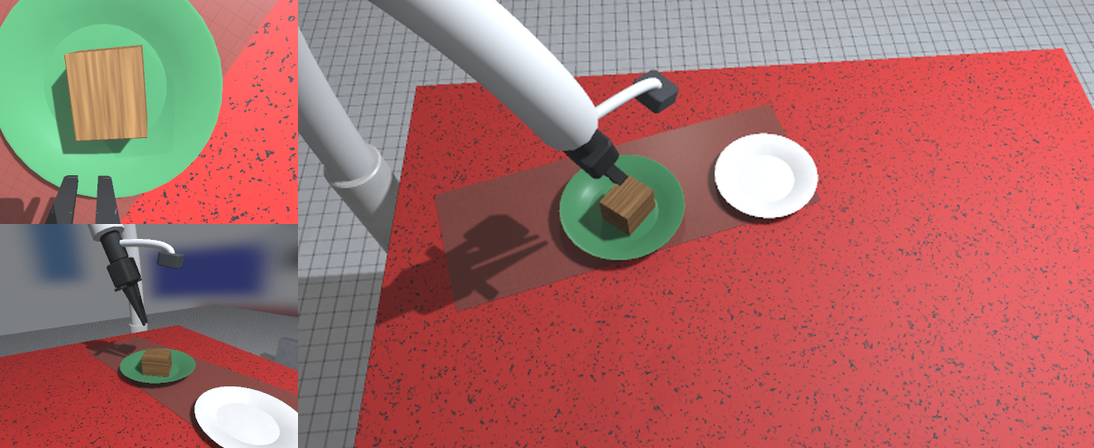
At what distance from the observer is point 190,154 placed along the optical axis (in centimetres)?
24.8

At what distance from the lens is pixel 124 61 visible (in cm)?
19.6

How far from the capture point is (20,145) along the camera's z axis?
24.7 centimetres

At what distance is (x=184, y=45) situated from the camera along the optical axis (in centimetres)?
23.3

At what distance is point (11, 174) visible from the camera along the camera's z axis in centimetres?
27.8

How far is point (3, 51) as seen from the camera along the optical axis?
0.23 metres

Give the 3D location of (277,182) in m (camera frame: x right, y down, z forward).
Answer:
(0.115, 0.064, 0.280)

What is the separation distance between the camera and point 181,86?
0.809 ft

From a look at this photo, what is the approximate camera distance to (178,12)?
22.1 centimetres

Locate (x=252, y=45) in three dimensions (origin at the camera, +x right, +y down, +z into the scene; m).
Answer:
(0.083, -0.055, 0.248)

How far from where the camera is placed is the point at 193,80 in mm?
241
